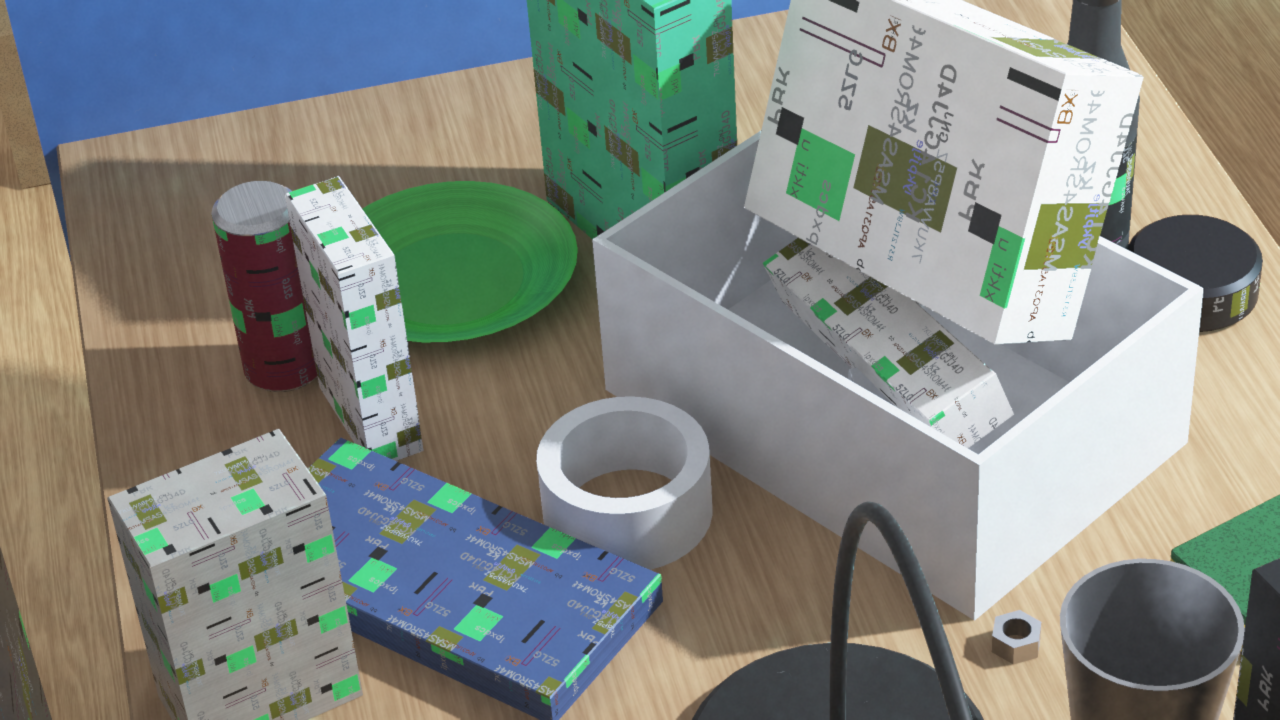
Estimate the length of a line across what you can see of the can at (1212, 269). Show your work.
True span ≈ 8.5 cm
Endpoints: (1166, 217), (1250, 312)
Span in pixels = √((1250 − 1166)² + (312 − 217)²) = 127 px
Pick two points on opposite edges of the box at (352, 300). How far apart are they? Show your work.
True span ≈ 17.0 cm
Endpoints: (331, 179), (380, 454)
Span in pixels = √((380 − 331)² + (454 − 179)²) = 279 px
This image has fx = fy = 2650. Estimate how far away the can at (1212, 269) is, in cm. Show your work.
Depth = focal length × true span / span in pixels = 2650 × 8.5 / 127 = 177.4 cm
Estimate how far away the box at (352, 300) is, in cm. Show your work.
Depth = focal length × true span / span in pixels = 2650 × 17.0 / 279 = 161.5 cm
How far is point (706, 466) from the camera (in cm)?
154.1
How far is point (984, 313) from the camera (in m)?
1.482
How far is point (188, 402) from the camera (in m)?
1.685
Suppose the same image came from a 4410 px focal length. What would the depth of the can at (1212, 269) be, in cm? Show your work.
Depth = focal length × true span / span in pixels = 4410 × 8.5 / 127 = 295.2 cm
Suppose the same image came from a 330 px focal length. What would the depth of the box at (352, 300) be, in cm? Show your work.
Depth = focal length × true span / span in pixels = 330 × 17.0 / 279 = 20.1 cm
